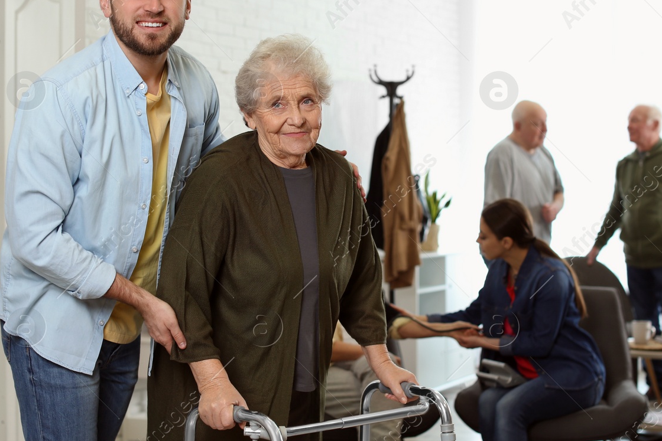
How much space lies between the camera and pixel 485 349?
3.26 metres

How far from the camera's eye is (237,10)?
481 cm

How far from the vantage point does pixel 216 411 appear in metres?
1.64

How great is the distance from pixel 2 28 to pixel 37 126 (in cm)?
194

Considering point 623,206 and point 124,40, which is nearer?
point 124,40

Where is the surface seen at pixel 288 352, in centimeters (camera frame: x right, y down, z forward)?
(-8, 27, 178)

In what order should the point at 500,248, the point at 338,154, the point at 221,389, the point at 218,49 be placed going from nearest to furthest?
the point at 221,389, the point at 338,154, the point at 500,248, the point at 218,49

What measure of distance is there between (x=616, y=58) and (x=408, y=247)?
7.90ft

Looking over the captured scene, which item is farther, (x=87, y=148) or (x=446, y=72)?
(x=446, y=72)

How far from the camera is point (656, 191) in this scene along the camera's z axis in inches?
195

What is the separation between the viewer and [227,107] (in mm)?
4696

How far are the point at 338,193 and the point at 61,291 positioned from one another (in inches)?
23.2

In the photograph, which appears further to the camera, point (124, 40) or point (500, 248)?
point (500, 248)

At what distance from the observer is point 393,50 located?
622cm

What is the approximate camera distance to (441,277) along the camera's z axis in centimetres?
577

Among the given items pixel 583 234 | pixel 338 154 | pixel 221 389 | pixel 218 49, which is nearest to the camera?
pixel 221 389

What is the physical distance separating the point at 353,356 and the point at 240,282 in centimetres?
164

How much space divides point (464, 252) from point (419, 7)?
1.87 meters

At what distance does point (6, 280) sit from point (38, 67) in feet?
5.36

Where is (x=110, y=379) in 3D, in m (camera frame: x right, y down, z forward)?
(-0.46, 0.33, 1.87)

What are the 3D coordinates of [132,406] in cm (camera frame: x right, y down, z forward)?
(-87, 82, 393)

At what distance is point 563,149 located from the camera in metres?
6.39

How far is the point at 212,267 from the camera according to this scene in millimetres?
1722
